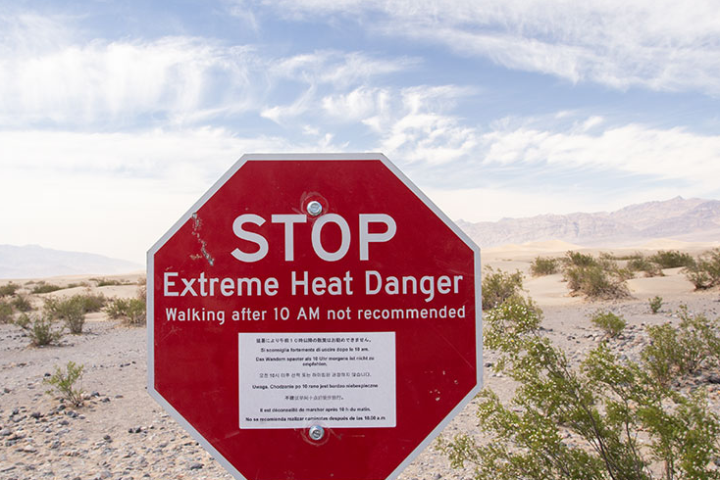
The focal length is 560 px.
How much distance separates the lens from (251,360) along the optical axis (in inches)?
60.8

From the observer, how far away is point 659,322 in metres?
12.1

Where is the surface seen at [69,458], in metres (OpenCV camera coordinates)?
(-3.09, 2.34, 5.64)

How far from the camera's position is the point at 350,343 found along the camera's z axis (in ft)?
5.18

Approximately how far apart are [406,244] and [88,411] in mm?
7169

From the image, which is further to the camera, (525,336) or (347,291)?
(525,336)

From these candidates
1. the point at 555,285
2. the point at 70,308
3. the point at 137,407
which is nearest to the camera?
the point at 137,407

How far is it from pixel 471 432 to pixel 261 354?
540 cm

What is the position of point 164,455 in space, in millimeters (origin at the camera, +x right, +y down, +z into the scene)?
(-2080, 2289, 5734)

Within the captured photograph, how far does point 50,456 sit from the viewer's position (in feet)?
18.8

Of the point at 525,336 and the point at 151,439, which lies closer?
the point at 525,336

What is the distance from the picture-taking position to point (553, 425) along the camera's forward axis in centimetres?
330

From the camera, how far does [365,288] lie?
63.0 inches

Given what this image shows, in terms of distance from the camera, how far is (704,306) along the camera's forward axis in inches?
558

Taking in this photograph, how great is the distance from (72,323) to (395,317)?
16654mm

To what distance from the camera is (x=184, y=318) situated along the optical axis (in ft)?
5.04

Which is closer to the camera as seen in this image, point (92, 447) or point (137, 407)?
point (92, 447)

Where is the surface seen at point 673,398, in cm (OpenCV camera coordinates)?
(160, 82, 307)

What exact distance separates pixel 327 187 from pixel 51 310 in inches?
693

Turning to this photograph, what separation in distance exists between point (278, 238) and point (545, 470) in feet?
8.87

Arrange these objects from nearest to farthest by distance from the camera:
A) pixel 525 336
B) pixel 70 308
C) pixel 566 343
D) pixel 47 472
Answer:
pixel 525 336 < pixel 47 472 < pixel 566 343 < pixel 70 308

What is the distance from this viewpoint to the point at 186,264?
1.56 meters

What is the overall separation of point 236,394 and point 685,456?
8.26 ft
